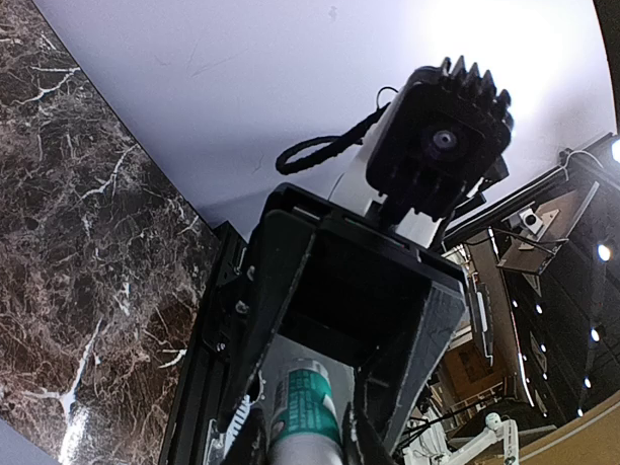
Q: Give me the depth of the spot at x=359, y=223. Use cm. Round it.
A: 15 cm
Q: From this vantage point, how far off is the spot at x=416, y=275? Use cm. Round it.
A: 14 cm
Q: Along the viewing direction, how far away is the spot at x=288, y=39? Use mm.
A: 528 mm
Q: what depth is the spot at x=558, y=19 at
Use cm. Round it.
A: 49 cm
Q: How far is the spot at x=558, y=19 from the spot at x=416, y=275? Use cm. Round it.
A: 73 cm
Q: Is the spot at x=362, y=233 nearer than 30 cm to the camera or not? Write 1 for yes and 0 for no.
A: 1
